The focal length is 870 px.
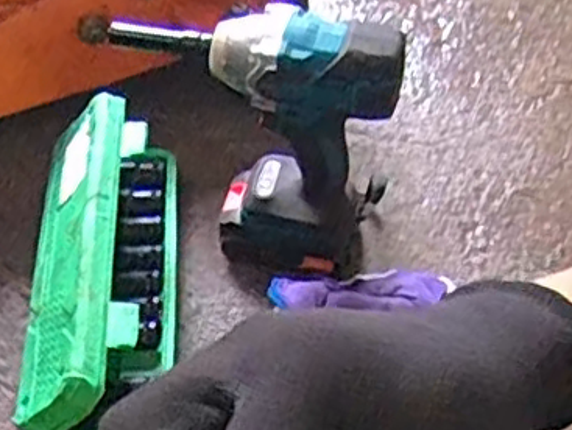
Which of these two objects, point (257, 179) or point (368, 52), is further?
point (257, 179)

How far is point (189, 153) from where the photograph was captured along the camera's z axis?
0.854 m

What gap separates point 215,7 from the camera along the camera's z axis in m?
0.812

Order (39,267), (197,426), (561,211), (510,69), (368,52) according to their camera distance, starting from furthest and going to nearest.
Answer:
(510,69), (561,211), (39,267), (368,52), (197,426)

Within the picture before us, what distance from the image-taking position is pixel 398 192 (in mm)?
792

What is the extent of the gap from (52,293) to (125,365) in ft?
0.252

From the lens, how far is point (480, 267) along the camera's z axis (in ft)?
2.439

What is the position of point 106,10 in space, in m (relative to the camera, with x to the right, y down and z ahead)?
(-0.160, -0.183, 0.774)

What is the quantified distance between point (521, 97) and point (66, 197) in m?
0.456

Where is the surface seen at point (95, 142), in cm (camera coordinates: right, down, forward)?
(-15.2, -5.8, 69.2)

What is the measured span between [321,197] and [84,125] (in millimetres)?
206

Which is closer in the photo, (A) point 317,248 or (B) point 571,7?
(A) point 317,248

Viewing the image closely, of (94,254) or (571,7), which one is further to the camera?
(571,7)

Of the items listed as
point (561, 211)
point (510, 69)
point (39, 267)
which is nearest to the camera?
point (39, 267)

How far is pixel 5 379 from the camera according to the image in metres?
0.680

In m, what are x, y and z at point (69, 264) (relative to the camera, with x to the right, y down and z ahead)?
(-0.159, 0.036, 0.632)

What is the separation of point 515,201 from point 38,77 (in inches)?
17.65

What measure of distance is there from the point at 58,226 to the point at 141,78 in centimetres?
19.9

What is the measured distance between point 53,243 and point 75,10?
22.6cm

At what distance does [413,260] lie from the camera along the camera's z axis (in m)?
0.745

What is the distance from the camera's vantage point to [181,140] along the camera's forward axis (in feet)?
2.787

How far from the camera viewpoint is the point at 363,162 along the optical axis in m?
0.816

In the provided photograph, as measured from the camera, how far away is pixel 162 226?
0.736 meters
